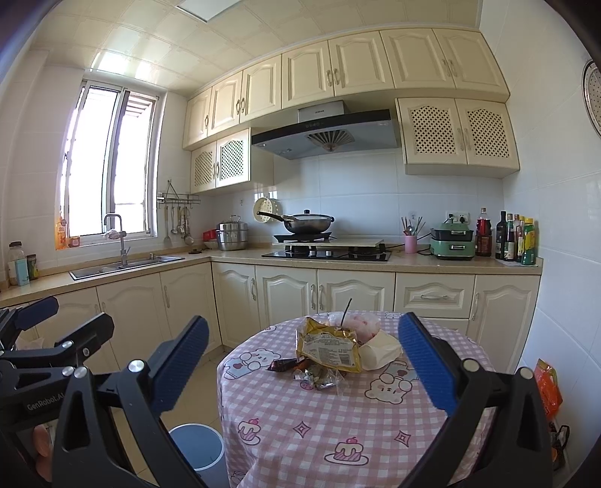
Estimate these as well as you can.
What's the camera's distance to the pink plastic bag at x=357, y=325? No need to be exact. about 46 centimeters
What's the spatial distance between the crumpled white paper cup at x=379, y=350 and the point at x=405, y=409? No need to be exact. about 14 centimeters
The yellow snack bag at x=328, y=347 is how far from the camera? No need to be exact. about 40 centimeters
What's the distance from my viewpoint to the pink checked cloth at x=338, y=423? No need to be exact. about 27 centimeters
